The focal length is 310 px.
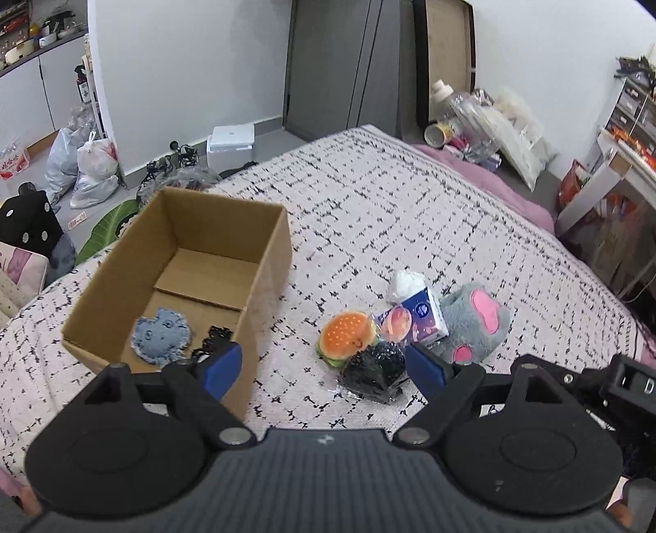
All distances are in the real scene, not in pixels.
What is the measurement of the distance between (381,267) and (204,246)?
22.3 cm

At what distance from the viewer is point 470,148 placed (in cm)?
68.1

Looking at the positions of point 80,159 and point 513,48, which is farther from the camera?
point 80,159

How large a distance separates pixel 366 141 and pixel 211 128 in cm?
104.5

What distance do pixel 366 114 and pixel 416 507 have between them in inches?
54.39

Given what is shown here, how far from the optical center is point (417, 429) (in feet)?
0.204

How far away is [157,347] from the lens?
26.1 centimetres

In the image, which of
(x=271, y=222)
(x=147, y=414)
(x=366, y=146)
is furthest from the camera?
(x=366, y=146)

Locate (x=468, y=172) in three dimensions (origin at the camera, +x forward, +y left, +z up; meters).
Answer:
(0.595, -0.317, 0.224)

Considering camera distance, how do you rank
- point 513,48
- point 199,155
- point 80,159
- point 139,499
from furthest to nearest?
point 199,155 → point 80,159 → point 513,48 → point 139,499

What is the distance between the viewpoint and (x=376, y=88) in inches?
42.65

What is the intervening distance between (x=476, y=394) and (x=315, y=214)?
1.245 ft

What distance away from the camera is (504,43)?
63.3 cm

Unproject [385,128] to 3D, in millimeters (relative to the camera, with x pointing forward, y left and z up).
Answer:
(1167, -256, 616)

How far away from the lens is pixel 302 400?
26.9 centimetres

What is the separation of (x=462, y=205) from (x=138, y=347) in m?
0.511

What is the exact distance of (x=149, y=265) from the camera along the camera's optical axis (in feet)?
1.001

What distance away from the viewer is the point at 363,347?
0.279m

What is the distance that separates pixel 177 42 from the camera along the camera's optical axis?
0.857 m

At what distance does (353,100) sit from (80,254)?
1299mm

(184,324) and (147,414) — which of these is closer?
(147,414)

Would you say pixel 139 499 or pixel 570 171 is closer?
pixel 139 499

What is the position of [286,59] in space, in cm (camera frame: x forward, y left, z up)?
(128.9, 19.7, 111.4)
